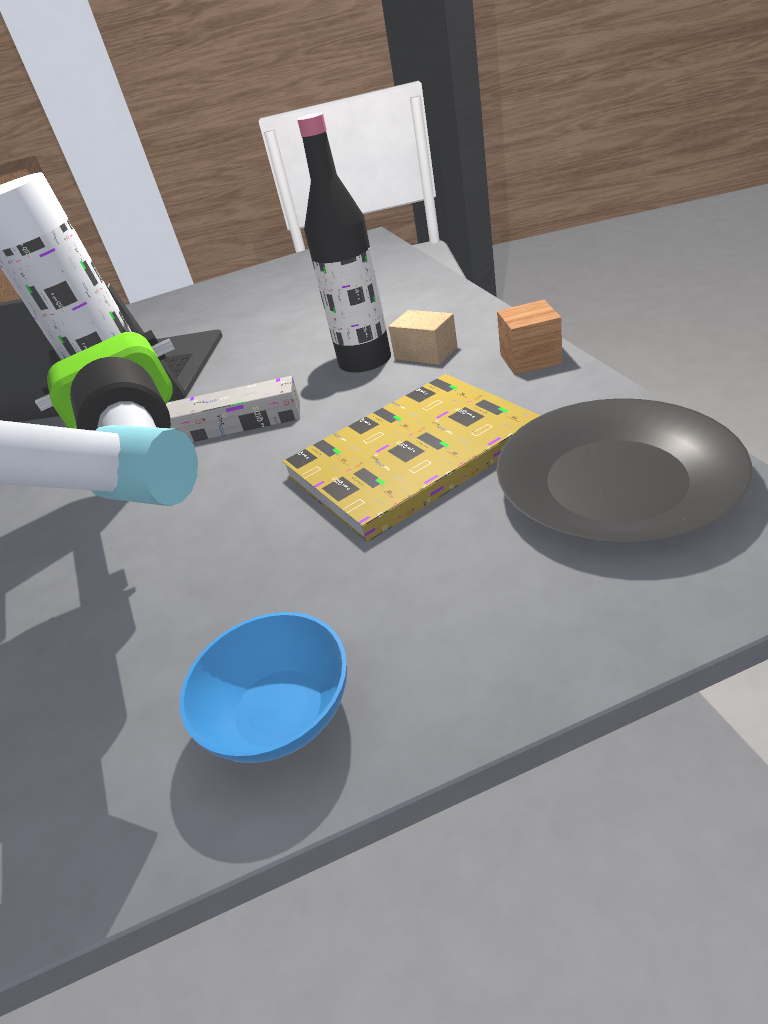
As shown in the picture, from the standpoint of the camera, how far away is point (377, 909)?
973 millimetres

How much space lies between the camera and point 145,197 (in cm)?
284.1

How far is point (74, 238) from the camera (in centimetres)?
61.2

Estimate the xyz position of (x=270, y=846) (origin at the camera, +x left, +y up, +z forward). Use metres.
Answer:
(0.071, -0.210, 0.409)

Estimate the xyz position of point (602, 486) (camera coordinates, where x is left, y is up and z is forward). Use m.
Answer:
(-0.204, 0.024, 0.607)

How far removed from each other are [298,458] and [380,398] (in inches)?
6.53

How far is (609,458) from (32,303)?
57.2 cm

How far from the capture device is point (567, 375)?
0.781 meters

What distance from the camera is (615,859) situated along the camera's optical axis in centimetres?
96.5

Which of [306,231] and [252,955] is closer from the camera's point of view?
[306,231]

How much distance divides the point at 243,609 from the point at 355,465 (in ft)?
0.640

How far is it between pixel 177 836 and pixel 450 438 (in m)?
0.441

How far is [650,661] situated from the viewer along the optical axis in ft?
1.508

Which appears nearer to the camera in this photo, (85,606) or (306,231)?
(85,606)

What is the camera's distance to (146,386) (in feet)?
1.641

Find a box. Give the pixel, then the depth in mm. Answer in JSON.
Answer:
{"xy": [423, 336], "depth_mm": 848}

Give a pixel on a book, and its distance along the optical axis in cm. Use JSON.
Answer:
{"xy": [406, 453], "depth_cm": 68.1}

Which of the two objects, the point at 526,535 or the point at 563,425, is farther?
the point at 563,425

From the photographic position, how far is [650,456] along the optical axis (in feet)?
2.061
